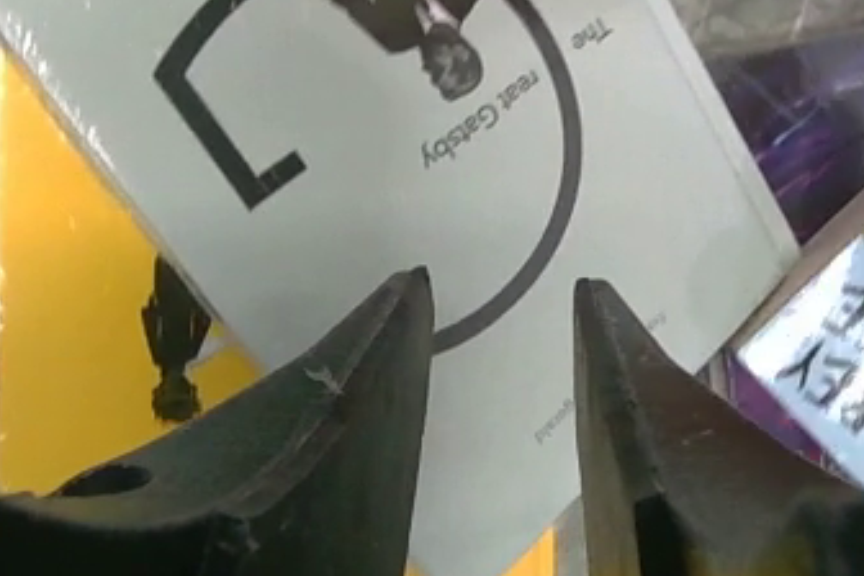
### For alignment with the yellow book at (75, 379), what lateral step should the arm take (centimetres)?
left by 10.0 cm

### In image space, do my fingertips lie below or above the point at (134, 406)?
above

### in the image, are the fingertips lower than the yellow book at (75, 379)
no

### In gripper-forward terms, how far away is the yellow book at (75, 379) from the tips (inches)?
about 1.1 in

